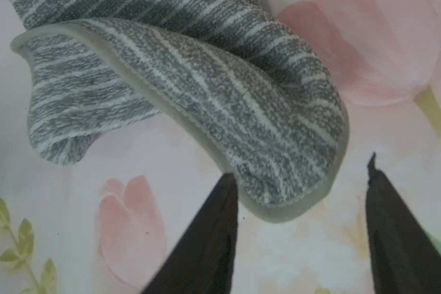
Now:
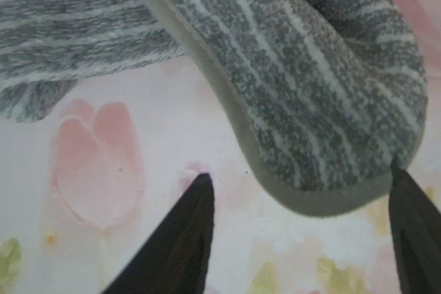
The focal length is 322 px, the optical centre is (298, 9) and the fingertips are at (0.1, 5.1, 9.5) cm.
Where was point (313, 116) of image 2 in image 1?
[266, 148]
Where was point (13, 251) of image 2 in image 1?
out of view
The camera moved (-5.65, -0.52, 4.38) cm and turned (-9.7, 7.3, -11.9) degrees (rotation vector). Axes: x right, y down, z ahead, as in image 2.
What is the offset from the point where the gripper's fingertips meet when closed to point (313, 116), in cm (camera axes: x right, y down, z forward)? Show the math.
In image 1: (266, 148)
Lens distortion: small
Corrected for the turn = (266, 148) rotated by (9.7, -7.3, 11.9) degrees = (205, 77)
Parallax in x = 205 − 313 = -108 px
Pixels from centre = 205 − 298 = -93 px
Depth = (focal length × move right − pixels from centre × move ahead) / parallax = (322 × (-5.65) − (-93) × 4.38) / (-108) = (-1819.3 − (-407.34)) / (-108) = -1411.96 / (-108) = 13.1 cm
Right of the camera ≈ 0.6 cm
Down from the camera ≈ 4.1 cm
Offset = (right, down, depth) − fingertips = (0.6, 4.1, 13.1) − (0.1, 5.1, 9.5) = (0.5, -1.0, 3.6) cm
Would closing now pinch that exact spot? no
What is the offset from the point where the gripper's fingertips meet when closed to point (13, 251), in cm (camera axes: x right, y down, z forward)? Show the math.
In image 1: out of view, so can't triangulate
Depth ≈ 18.1 cm
Right of the camera ≈ -16.1 cm
Down from the camera ≈ 12.8 cm
Offset = (right, down, depth) − fingertips = (-16.1, 12.8, 18.1) − (0.1, 5.1, 9.5) = (-16.2, 7.7, 8.6) cm
Would closing now pinch that exact spot? no
